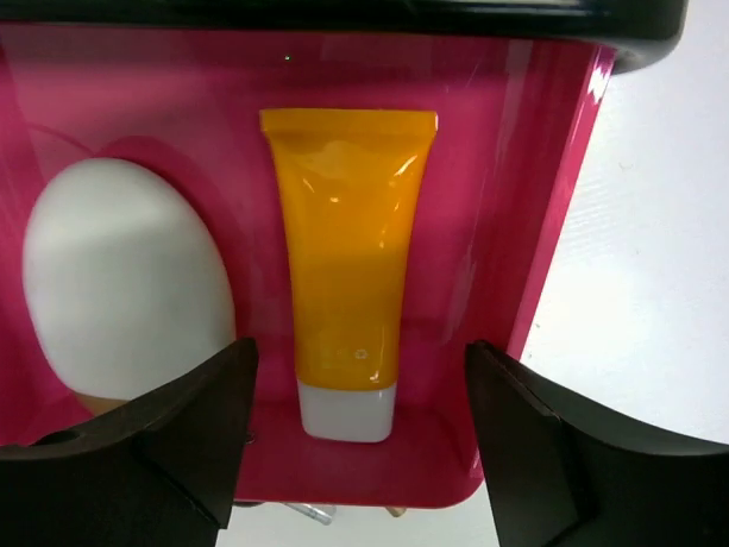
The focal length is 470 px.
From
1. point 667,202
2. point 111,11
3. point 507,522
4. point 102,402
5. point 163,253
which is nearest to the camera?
point 111,11

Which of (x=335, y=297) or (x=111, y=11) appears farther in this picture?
(x=335, y=297)

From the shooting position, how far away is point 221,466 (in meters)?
0.112

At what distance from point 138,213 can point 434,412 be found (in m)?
0.128

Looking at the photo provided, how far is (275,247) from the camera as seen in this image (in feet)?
0.503

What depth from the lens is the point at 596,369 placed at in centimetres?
29.2

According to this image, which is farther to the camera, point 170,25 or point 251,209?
point 251,209

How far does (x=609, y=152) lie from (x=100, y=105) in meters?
0.247

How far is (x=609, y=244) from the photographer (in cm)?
27.2

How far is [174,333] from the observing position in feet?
0.460

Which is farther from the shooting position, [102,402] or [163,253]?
[102,402]

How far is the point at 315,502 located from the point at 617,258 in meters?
0.221

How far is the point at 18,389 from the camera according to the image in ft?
0.529

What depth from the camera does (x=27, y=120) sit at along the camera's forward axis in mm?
133

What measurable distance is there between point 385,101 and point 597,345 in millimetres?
232

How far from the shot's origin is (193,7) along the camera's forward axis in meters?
0.078

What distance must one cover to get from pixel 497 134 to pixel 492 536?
0.303 m

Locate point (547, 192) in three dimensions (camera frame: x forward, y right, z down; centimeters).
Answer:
(11.1, 4.4, -1.9)

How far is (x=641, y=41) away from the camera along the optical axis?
8.4 centimetres

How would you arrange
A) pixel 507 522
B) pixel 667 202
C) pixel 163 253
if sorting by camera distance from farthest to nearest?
pixel 667 202 → pixel 163 253 → pixel 507 522

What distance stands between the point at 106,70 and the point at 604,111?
240mm

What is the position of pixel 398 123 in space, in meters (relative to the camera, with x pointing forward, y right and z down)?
(0.121, 0.009, -0.039)

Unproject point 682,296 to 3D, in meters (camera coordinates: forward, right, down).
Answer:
(0.280, 0.193, 0.014)
